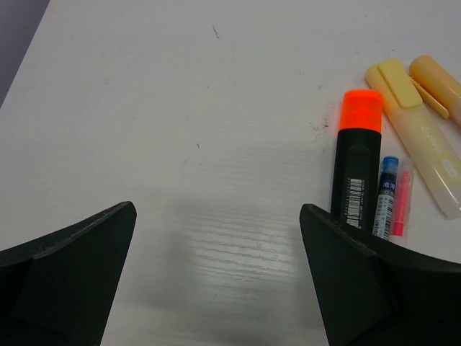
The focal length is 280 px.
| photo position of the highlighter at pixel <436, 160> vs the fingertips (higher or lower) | higher |
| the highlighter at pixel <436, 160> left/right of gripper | right |
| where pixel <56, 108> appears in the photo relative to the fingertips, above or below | above |
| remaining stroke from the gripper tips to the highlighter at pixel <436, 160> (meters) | 0.039 |
